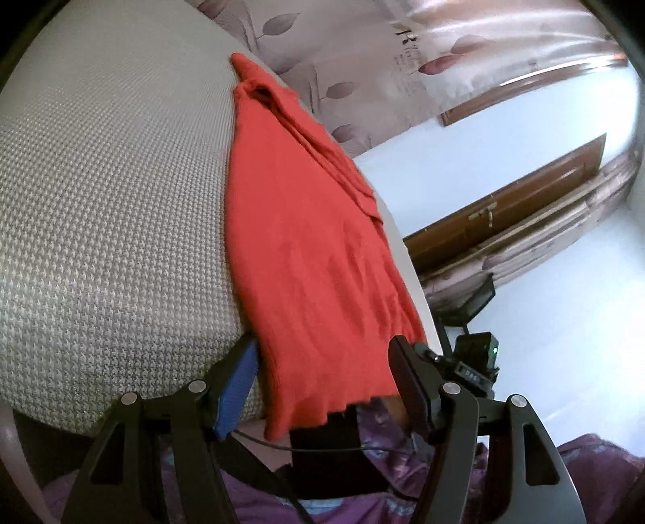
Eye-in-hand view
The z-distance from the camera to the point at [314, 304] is 17.5 centimeters.
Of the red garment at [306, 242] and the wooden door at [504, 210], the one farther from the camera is the wooden door.
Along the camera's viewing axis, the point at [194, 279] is 10.7 centimeters out.
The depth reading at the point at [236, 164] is 16.4 centimeters.
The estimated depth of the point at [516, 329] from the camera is 136.5 centimeters.
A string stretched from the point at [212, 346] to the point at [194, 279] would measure 3.2 centimeters.
